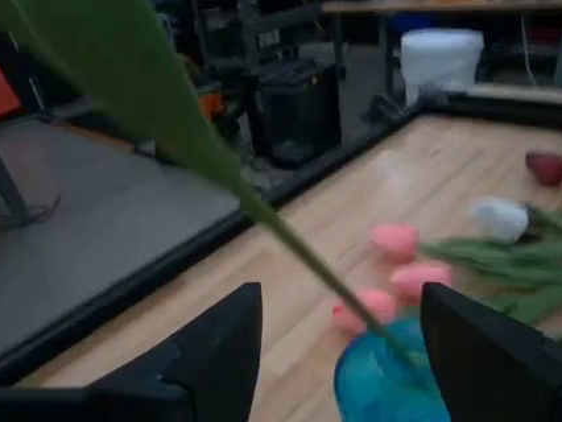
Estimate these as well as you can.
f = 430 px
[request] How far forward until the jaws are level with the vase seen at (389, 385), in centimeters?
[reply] Counting only the direction the gripper points, the vase seen at (389, 385) is ahead of the jaw tips by 4.5 cm.
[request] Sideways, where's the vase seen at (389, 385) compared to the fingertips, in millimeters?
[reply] The horizontal offset in the image from the tool tip to the vase seen at (389, 385) is 24 mm right.
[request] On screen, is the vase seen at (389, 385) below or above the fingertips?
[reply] The vase seen at (389, 385) appears below the fingertips in the image.
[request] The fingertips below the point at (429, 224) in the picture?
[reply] Yes.
